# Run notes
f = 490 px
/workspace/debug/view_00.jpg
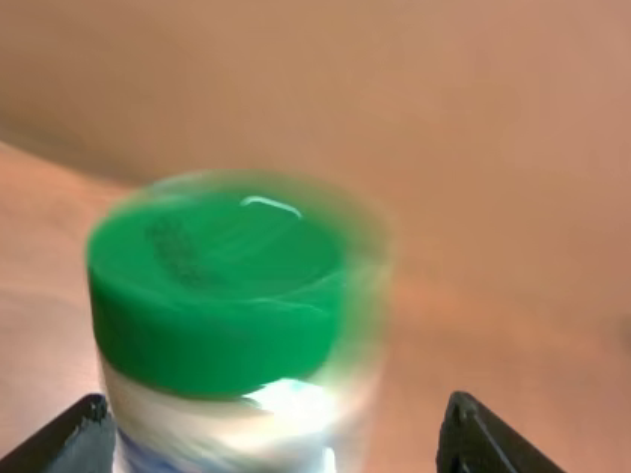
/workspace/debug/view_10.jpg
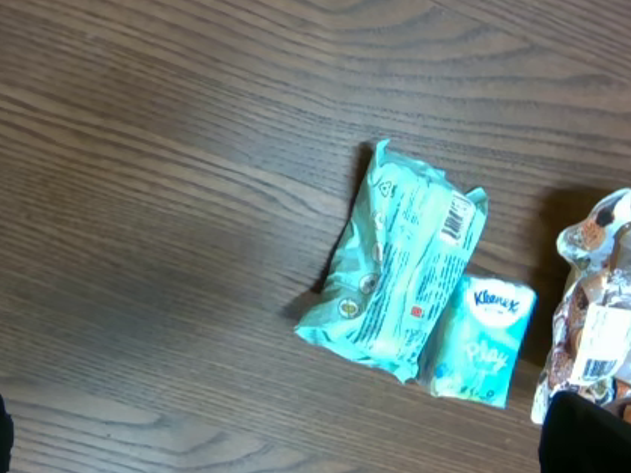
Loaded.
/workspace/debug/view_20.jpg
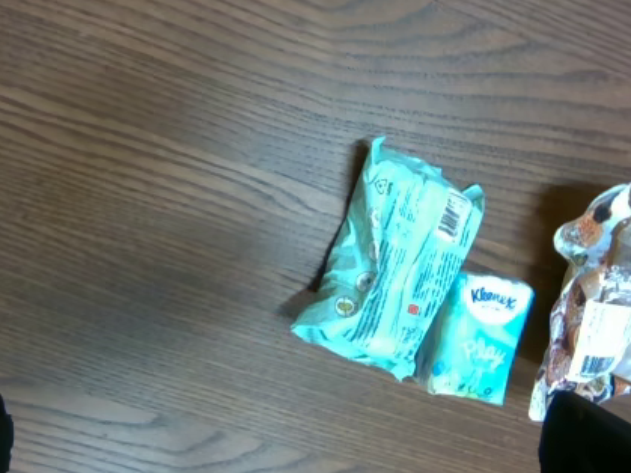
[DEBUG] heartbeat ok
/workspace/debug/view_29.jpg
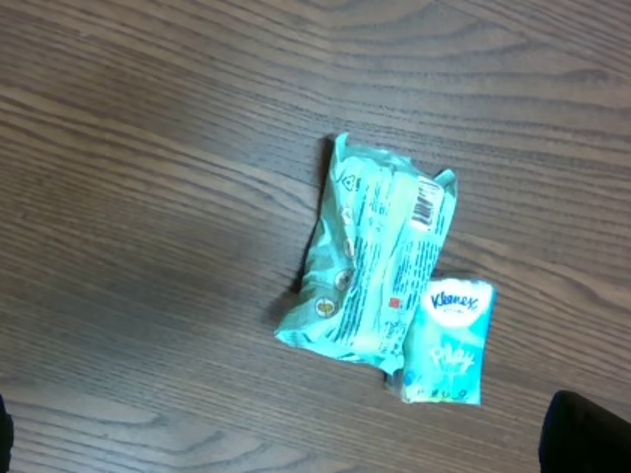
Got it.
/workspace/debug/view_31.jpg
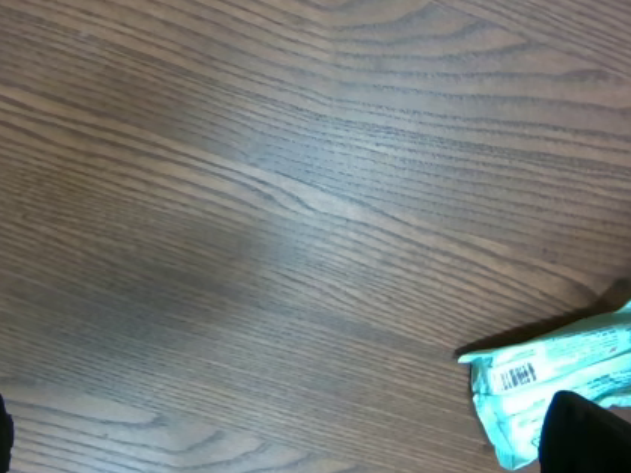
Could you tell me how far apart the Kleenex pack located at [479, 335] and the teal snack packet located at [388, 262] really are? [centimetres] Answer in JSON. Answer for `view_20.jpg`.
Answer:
{"result_cm": 6.3}
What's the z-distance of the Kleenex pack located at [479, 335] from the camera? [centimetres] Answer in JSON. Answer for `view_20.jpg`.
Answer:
{"result_cm": 28.1}
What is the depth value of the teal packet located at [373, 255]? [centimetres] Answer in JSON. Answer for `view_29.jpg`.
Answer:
{"result_cm": 27.5}
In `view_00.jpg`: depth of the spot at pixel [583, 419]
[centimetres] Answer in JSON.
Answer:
{"result_cm": 89.7}
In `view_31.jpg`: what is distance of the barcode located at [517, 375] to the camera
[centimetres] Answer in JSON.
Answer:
{"result_cm": 31.5}
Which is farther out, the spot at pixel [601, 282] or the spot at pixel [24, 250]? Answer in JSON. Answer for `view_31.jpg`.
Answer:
{"result": "spot at pixel [601, 282]"}
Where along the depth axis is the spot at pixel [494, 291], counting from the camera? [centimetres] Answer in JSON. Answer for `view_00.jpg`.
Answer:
{"result_cm": 82.5}
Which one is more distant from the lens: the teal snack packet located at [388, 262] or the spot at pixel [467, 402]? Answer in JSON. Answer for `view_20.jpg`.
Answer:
{"result": "spot at pixel [467, 402]"}
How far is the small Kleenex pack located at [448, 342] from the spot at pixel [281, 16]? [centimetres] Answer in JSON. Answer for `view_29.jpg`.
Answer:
{"result_cm": 20.5}
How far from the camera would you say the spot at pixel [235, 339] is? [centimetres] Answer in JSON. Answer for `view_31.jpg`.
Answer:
{"result_cm": 29.4}
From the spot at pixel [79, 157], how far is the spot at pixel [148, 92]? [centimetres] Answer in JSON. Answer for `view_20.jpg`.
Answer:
{"result_cm": 5.4}
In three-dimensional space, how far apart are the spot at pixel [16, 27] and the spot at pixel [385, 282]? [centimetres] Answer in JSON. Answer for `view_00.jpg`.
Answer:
{"result_cm": 58.4}
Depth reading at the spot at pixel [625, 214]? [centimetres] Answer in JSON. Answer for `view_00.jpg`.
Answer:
{"result_cm": 63.7}
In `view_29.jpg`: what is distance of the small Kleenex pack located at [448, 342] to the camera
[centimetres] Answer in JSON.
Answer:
{"result_cm": 28.1}
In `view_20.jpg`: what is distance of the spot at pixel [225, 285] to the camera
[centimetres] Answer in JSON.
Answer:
{"result_cm": 28.9}
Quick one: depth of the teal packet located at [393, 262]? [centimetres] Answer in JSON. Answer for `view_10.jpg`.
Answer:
{"result_cm": 28.0}
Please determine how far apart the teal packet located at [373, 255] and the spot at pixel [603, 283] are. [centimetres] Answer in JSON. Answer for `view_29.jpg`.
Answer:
{"result_cm": 16.9}
